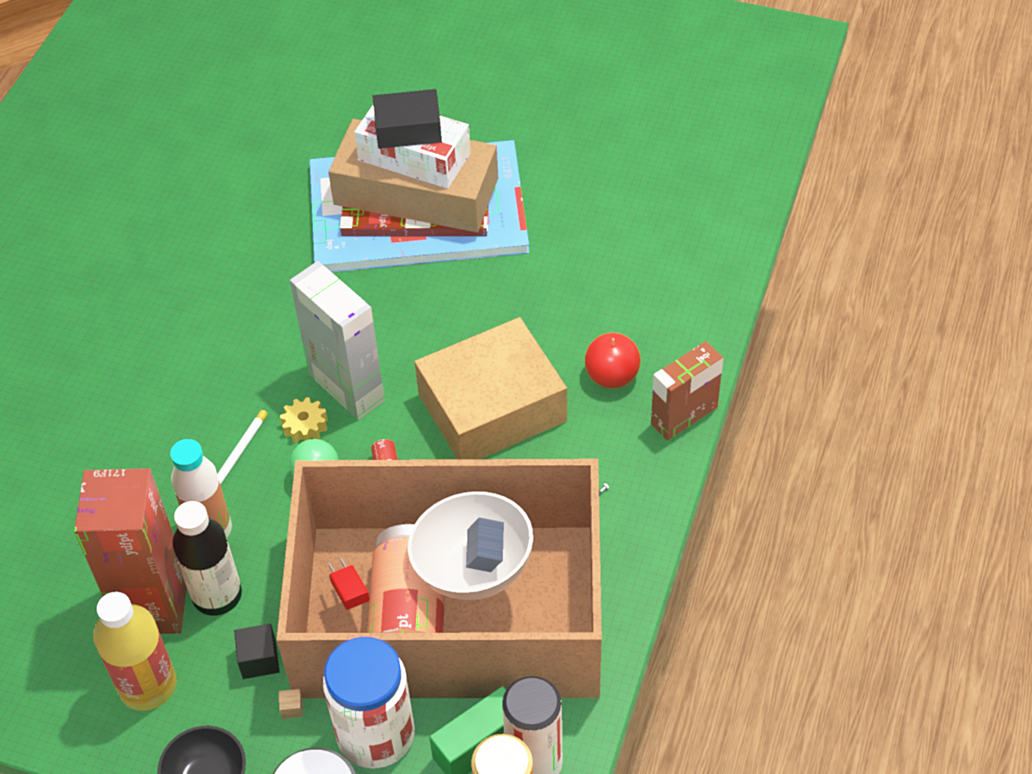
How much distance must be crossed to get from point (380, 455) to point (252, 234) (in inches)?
14.90

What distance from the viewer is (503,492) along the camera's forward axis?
5.757 ft

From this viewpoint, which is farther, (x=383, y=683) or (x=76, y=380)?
(x=76, y=380)

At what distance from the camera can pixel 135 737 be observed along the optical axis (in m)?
1.684

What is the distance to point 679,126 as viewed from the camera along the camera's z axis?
2151mm

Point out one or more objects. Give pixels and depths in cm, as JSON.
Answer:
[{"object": "block", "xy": [291, 703], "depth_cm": 167.8}]

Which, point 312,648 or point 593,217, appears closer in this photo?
point 312,648

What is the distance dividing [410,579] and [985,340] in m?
1.423

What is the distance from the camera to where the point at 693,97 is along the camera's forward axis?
2.181 m

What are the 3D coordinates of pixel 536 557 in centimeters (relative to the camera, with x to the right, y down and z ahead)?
(2.1, 17.6, 178.8)

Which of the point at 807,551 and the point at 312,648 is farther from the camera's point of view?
the point at 807,551

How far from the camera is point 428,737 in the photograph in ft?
5.497

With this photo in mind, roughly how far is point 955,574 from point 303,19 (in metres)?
1.221

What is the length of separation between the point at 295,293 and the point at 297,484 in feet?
0.728

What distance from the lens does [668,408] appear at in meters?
1.825

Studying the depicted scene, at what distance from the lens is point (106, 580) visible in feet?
5.455

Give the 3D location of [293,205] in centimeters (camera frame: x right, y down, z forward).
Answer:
(-26.7, -21.8, 209.0)

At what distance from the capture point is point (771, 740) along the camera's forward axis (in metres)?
2.396
